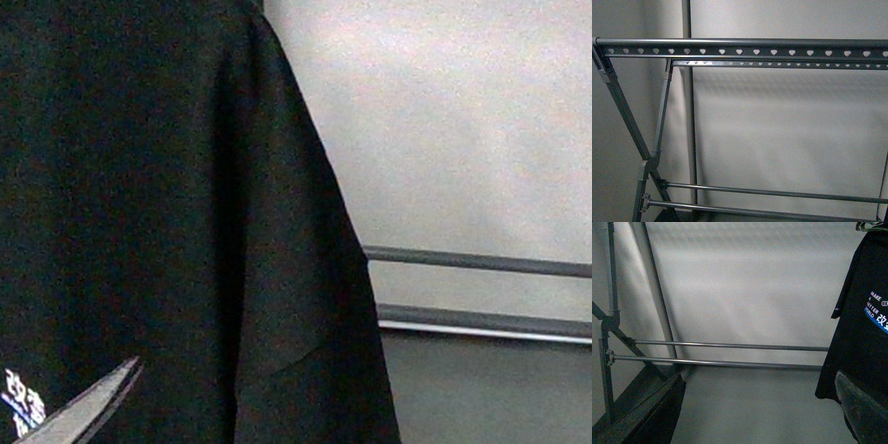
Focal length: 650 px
distance left right from fingers to the black T-shirt at (76, 240)? -> Left 0.10 metres.
how far do the fingers have to go forward to get to the black T-shirt at (76, 240) -> Approx. 0.11 metres.
